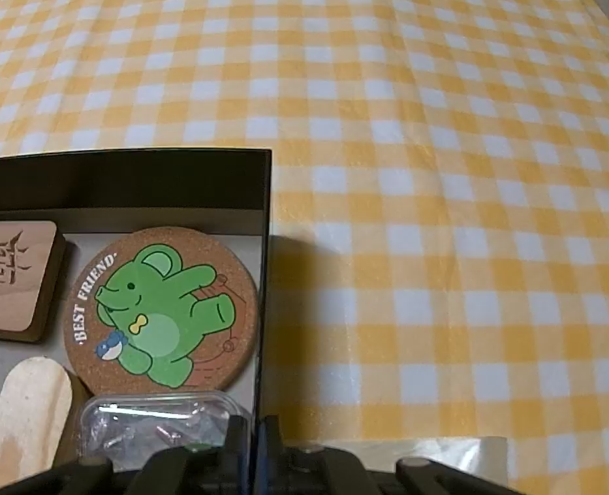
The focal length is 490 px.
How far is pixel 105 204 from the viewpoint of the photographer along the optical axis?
0.247 metres

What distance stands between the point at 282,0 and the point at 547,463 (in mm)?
392

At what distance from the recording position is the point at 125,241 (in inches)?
10.04

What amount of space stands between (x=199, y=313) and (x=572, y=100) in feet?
1.109

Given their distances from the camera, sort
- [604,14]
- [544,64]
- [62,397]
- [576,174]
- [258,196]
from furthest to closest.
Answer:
1. [604,14]
2. [544,64]
3. [576,174]
4. [258,196]
5. [62,397]

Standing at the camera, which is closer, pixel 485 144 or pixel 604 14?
pixel 485 144

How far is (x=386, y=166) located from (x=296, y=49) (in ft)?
0.411

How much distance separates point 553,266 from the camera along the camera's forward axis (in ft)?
0.893

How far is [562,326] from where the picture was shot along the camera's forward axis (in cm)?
25.3

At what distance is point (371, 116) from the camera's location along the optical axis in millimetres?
320

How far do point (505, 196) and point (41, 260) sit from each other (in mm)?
280

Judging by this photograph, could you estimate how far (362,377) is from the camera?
0.236 meters

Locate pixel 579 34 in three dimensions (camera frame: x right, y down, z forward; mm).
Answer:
(277, -221, 403)

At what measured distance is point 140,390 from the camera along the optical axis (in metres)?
0.216

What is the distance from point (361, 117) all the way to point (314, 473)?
267mm

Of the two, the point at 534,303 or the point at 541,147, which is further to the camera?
the point at 541,147

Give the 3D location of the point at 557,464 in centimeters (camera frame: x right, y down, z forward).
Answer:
(13.7, 10.8, 21.6)

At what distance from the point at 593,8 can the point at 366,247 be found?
0.439 metres

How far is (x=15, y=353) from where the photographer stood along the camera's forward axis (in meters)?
0.229

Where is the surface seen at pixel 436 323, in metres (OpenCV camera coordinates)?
(0.070, 0.039, 0.251)

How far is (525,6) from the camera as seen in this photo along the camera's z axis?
1.367ft

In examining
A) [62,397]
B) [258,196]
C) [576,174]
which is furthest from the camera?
[576,174]

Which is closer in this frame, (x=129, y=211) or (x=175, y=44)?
(x=129, y=211)
